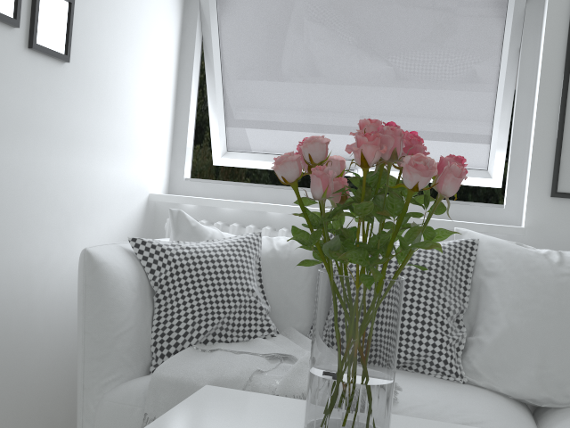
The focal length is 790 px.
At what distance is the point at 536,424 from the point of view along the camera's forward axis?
2.35 metres

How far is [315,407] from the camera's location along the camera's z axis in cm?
146

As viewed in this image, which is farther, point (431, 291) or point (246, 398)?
point (431, 291)

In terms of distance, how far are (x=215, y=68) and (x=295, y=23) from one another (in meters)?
0.41

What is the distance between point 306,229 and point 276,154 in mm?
661

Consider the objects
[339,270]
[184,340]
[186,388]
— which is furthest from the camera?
[184,340]

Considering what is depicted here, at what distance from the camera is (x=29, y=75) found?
2.19m

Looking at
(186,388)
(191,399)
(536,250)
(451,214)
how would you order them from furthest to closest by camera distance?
(451,214) > (536,250) > (186,388) > (191,399)

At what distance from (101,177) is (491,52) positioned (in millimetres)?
1611

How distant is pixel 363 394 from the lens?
1428 mm

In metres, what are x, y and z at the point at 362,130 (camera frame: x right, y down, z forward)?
(0.14, -0.15, 1.47)

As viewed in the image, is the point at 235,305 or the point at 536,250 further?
the point at 536,250

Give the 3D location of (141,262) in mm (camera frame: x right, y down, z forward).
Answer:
(-438, 148, 2382)

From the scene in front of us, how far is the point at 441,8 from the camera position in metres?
3.14

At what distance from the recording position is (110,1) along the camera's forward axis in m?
2.64

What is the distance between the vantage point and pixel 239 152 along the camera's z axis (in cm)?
367

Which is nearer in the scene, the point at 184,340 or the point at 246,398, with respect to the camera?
the point at 246,398

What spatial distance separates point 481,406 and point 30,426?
1.33 meters

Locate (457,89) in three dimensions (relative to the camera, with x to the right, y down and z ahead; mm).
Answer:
(703, -508, 3292)

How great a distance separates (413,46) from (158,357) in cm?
169

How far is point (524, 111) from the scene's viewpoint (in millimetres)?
3038

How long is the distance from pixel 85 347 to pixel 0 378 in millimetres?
271

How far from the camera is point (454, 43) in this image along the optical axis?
10.5 feet
